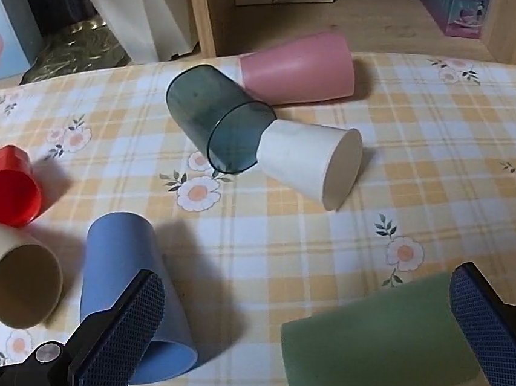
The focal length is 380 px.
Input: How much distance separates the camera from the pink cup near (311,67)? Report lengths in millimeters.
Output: About 346 millimeters
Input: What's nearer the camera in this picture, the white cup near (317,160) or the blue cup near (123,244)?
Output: The blue cup
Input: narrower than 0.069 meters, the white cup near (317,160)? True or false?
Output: True
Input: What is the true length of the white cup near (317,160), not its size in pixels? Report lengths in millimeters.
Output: About 82 millimeters
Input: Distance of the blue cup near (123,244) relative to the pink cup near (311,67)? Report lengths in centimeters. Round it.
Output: About 23 centimeters
